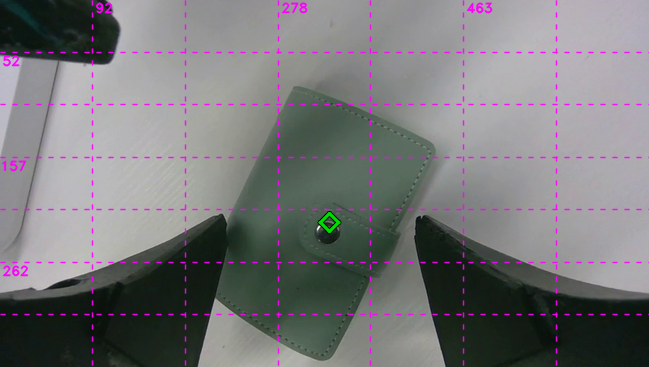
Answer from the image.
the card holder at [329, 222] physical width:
7.1 centimetres.
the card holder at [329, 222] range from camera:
13.2 centimetres.
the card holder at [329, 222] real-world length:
10.1 centimetres.
